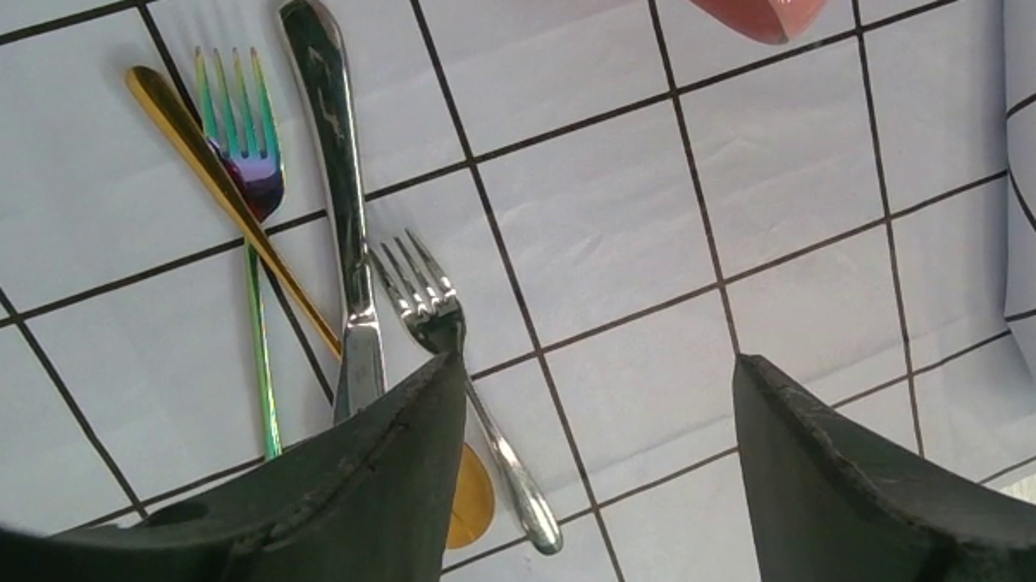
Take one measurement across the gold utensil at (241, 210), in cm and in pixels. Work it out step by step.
Physical size ≈ 11.2 cm
Opposite edges: (135, 67), (338, 339)
Size in the image = √((338 − 135)² + (339 − 67)²) = 339 px
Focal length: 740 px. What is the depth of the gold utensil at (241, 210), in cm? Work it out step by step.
Distance = focal length × physical size / size in the image = 740 × 11.2 / 339 = 24.4 cm
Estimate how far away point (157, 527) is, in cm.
6.6
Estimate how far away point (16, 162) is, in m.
0.238
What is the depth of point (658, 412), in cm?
33.0
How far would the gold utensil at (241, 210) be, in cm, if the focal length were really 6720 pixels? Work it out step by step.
Distance = focal length × physical size / size in the image = 6720 × 11.2 / 339 = 222.0 cm
